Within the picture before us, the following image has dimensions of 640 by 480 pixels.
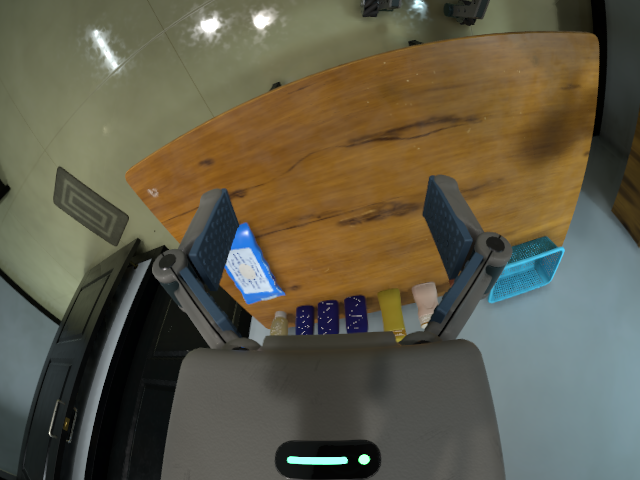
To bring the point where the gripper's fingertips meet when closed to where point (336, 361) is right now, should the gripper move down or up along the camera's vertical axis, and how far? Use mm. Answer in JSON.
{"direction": "down", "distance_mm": 45}

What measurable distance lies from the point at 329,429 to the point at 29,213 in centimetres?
289.4

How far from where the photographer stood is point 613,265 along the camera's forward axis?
57.8 centimetres

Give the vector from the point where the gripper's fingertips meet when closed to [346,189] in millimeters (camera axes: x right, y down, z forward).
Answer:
(47, -77, 396)

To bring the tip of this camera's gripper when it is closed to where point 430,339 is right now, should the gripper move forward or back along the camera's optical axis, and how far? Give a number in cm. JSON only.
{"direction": "back", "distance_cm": 6.8}

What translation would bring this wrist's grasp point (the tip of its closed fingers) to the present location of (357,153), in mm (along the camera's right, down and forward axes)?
(62, -133, 340)

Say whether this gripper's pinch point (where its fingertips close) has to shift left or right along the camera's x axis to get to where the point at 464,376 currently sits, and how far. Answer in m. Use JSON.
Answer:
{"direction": "right", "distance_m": 0.025}

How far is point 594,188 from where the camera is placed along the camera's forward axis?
2.585 ft

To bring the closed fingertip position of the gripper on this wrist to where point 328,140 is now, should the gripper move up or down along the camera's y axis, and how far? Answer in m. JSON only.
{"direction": "up", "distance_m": 0.150}

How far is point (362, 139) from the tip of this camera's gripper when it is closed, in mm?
362

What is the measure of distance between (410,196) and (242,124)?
0.348 m

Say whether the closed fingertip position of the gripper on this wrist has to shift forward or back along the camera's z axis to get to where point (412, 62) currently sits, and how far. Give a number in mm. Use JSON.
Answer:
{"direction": "forward", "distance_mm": 220}

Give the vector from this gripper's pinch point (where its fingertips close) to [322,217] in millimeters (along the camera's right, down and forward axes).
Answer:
(1, -27, 447)

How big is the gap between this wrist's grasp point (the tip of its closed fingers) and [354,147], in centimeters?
36.5

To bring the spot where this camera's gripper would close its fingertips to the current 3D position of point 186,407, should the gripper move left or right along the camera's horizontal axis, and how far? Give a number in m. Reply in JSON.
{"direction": "left", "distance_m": 0.032}

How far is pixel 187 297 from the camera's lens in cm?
9.1

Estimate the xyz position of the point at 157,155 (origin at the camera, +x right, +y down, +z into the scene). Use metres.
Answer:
(-0.316, -0.164, 0.465)

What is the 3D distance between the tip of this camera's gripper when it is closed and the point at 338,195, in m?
0.413

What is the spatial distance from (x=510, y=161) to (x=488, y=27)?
866 millimetres

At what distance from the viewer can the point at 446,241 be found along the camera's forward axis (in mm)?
108
